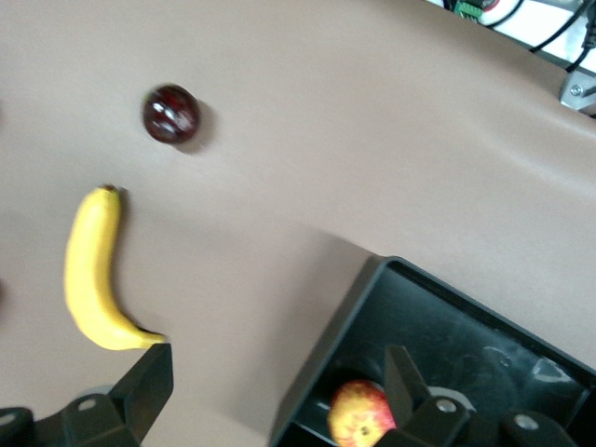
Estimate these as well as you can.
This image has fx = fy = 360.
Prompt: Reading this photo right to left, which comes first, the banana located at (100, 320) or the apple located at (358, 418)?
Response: The apple

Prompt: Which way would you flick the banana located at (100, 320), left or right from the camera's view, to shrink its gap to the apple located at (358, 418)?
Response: Right

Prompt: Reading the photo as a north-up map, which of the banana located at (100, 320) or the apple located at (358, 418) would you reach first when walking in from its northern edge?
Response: The banana

